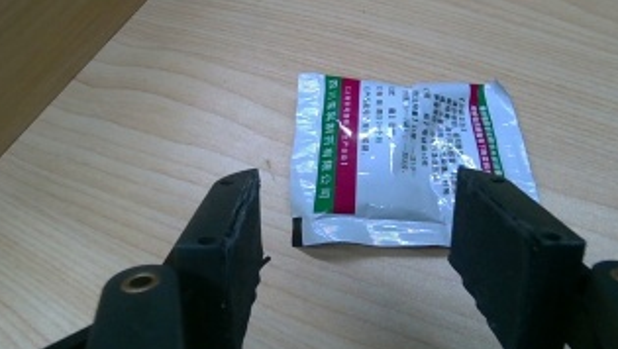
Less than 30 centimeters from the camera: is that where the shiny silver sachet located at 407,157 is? yep
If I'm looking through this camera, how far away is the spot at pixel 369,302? 13.2 centimeters
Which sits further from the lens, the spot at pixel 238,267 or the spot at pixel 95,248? the spot at pixel 95,248
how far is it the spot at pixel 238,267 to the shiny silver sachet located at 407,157 8.6 centimeters
